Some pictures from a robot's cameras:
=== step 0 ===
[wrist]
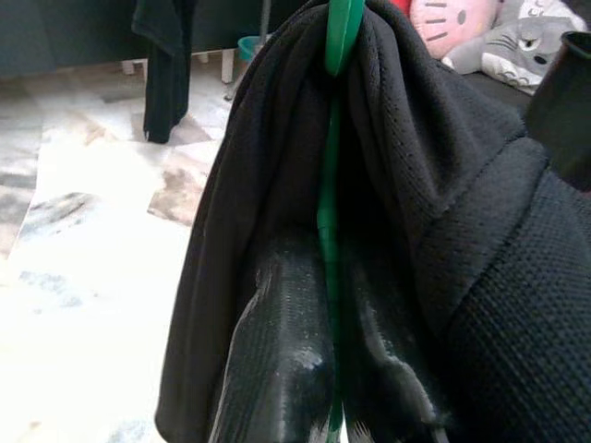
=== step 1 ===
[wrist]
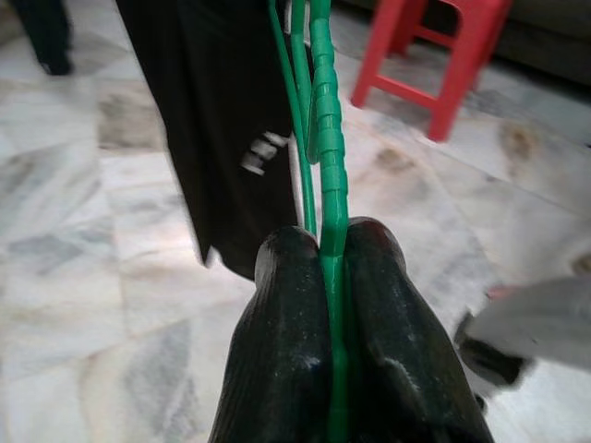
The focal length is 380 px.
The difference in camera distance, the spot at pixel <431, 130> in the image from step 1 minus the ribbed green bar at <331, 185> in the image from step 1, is 1085 millimeters.
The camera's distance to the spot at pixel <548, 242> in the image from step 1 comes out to 980 millimeters.
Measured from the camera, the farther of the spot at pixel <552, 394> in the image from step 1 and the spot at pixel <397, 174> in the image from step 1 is the spot at pixel <397, 174> in the image from step 1.
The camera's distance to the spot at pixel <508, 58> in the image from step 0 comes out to 1130 millimeters.
